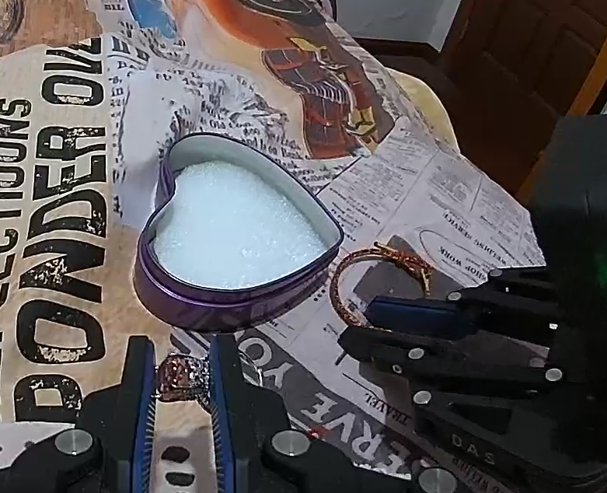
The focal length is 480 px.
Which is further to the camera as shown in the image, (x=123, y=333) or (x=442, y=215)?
(x=442, y=215)

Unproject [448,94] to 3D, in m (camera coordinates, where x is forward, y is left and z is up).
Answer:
(2.022, -0.683, 0.662)

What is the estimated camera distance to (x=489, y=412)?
6.22 inches

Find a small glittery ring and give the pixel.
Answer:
[182,379]

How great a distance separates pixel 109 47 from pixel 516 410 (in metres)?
0.338

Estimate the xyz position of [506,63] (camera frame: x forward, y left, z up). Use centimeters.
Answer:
(183.8, -92.0, 75.6)

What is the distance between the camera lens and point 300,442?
8.0 cm

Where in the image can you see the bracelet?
[347, 274]

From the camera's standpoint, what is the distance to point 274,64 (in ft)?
1.638

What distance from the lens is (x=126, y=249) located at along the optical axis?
22.3cm

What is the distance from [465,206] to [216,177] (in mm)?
189

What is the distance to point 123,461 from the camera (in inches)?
2.78

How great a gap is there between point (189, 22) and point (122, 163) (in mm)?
349

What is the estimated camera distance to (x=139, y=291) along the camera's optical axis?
212mm

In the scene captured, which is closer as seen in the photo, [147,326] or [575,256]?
[575,256]

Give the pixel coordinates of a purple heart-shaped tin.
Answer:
(238,228)

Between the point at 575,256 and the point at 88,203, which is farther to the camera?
the point at 88,203

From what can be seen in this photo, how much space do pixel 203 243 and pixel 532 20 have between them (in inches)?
78.50

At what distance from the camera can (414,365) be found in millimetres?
195

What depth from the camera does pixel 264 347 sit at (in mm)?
222
